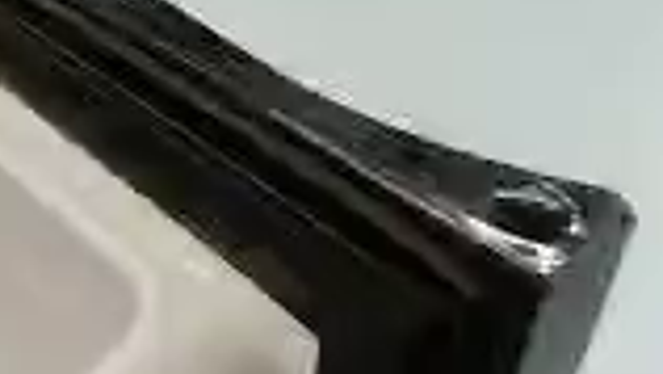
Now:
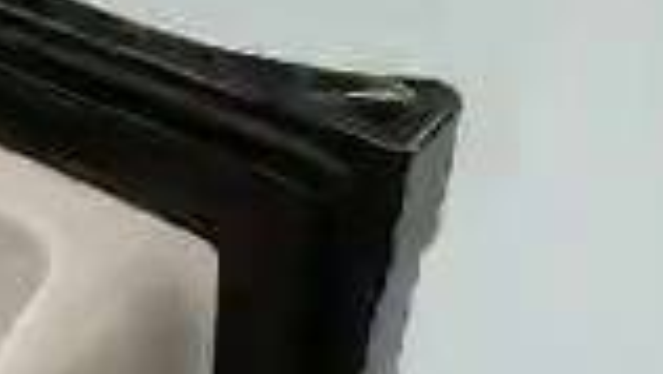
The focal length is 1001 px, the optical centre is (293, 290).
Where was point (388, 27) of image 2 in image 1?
[561, 52]
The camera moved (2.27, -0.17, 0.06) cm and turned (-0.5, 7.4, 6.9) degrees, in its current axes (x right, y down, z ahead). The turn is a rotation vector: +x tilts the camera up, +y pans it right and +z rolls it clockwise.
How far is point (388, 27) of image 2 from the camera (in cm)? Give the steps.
Same point in image 1: (561, 52)
Lens distortion: small
Corrected for the turn = (561, 52) rotated by (0.5, -7.4, -6.9) degrees = (397, 26)
Shift in x = 397 - 388 = 9 px, too small to triangulate
Depth ≈ 225.4 cm
